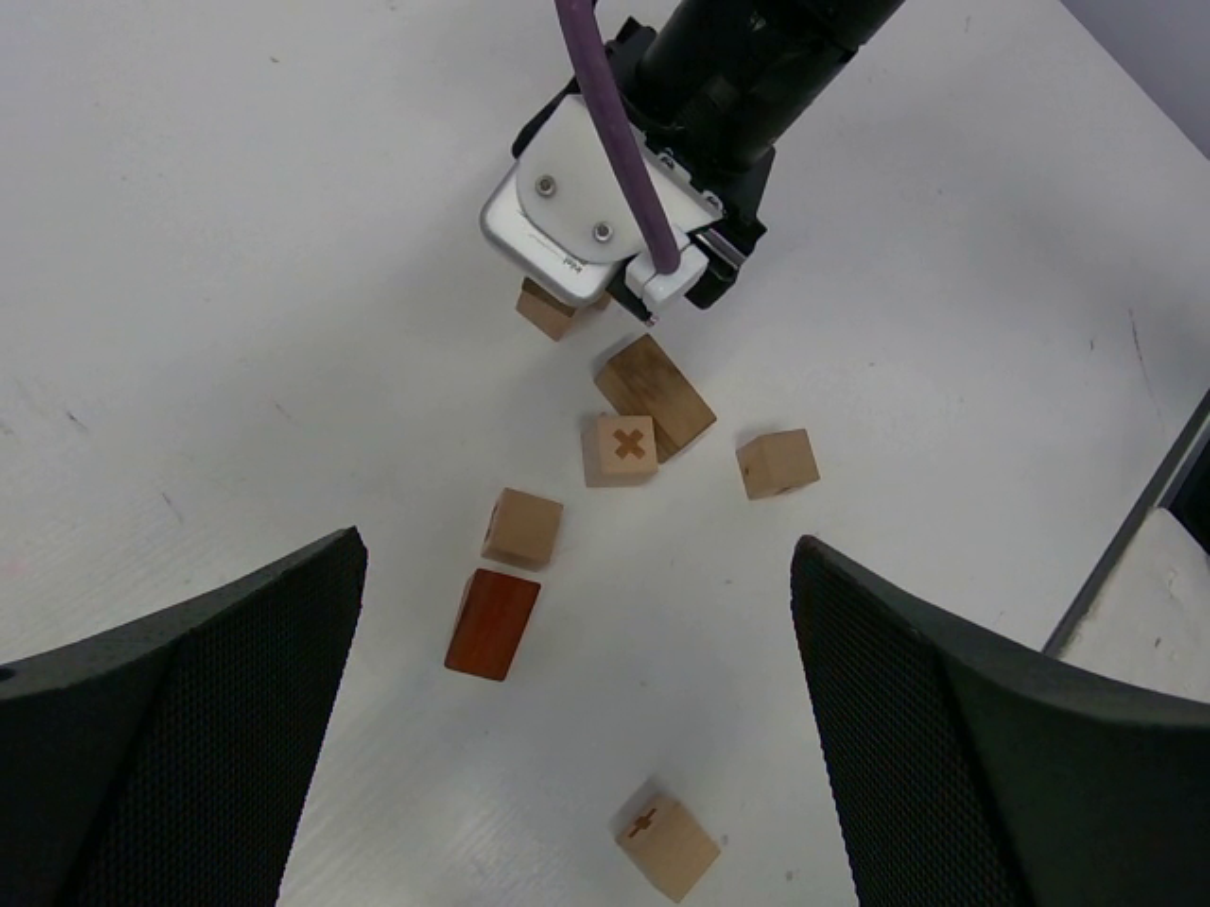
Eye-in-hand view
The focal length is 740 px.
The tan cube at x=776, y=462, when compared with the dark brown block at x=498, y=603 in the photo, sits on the right.
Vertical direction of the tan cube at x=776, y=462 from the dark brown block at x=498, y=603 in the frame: up
